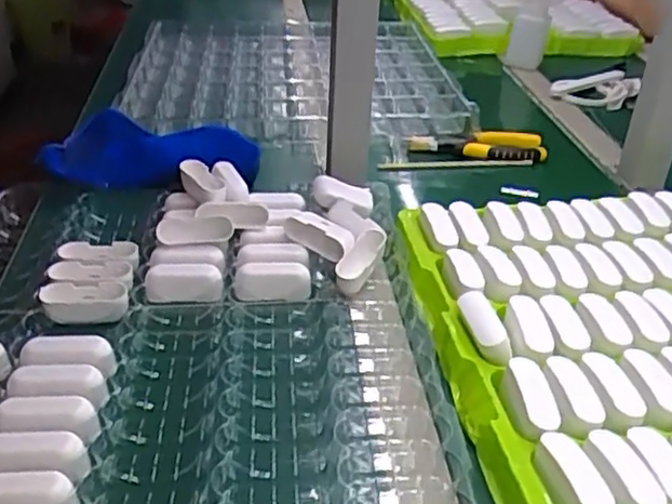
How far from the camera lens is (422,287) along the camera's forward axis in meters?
0.60

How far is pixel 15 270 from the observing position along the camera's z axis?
617 mm

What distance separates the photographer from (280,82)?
3.407 ft

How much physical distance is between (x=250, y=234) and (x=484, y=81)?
28.71 inches

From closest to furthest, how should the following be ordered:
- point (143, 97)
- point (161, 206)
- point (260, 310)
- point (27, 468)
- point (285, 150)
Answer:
point (27, 468)
point (260, 310)
point (161, 206)
point (285, 150)
point (143, 97)

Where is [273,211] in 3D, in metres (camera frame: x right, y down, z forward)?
(-0.058, -0.038, 0.664)

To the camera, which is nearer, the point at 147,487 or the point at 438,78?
the point at 147,487

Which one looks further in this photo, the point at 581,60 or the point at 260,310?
the point at 581,60

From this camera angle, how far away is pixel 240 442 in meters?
0.47

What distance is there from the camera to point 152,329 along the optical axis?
563mm

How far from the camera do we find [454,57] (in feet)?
4.02

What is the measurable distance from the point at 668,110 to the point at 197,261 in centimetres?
51.2

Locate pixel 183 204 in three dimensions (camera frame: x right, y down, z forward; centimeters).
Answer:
(-14.8, -4.6, 69.1)

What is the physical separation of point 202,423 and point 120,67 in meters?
1.20

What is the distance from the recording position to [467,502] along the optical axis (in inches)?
16.34

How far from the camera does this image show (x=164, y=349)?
0.55 m

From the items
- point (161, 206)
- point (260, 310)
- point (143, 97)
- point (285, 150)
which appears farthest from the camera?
point (143, 97)

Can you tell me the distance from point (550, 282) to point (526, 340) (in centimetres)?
9.1

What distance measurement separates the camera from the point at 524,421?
46.4 centimetres

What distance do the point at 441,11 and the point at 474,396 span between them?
104.3 cm

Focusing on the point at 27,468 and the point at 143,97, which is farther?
the point at 143,97

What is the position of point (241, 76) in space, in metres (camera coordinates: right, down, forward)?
(-0.142, -0.263, 1.067)

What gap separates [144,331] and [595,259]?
391mm
